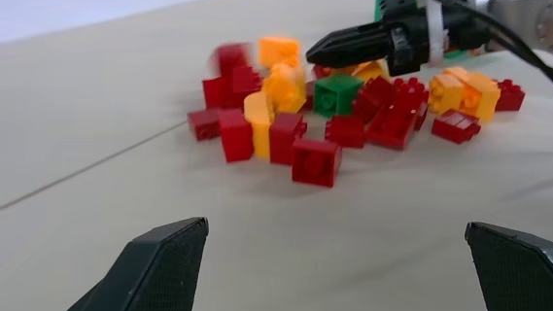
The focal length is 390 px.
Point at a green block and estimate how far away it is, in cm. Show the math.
Pixel: (337, 93)
Edges: (313, 96), (356, 96)
Apparent size = 356 - 313 = 43 px
Physical size ~ 4.0 cm
Depth = focal length * physical size / apparent size = 390 * 4.0 / 43 = 36.3 cm
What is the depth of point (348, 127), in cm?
31.4
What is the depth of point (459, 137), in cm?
32.5
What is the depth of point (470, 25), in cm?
31.2
